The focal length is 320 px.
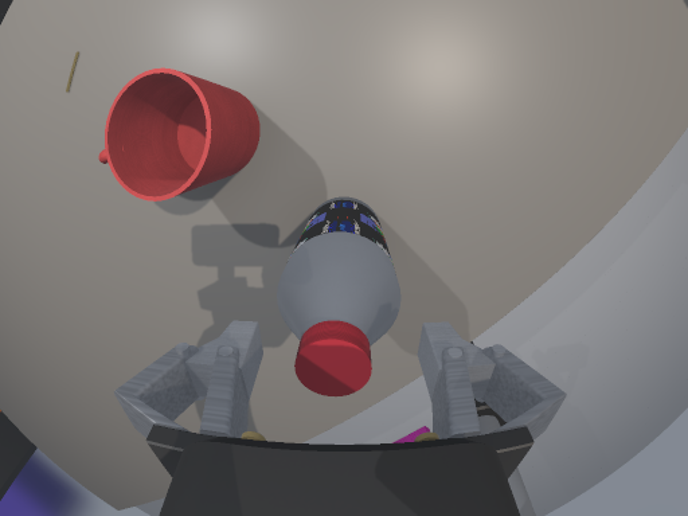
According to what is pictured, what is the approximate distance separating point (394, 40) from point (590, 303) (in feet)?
5.633

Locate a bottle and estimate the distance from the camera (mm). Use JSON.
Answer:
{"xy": [339, 296], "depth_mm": 137}

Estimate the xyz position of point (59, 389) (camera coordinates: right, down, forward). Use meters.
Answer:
(-0.555, 0.256, 0.409)

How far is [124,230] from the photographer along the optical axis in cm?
29.0

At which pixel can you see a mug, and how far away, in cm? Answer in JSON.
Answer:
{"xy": [175, 133], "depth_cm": 24.7}

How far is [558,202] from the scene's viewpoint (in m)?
0.269

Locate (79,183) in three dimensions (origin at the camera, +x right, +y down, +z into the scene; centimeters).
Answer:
(-30.2, -8.5, 27.1)

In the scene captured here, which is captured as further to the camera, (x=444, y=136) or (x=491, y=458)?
(x=444, y=136)

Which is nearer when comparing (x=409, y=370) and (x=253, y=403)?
(x=409, y=370)

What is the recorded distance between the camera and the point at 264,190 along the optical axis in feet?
0.900

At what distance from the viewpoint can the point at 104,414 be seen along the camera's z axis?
1.372 feet

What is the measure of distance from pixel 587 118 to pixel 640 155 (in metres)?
0.098

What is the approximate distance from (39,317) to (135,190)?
1.396 feet

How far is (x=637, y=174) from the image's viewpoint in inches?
9.82

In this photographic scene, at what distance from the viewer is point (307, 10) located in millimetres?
214

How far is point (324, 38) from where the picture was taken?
225mm

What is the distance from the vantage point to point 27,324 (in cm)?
35.6

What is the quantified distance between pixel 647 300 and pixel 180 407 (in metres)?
2.276

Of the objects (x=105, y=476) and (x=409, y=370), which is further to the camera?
(x=105, y=476)
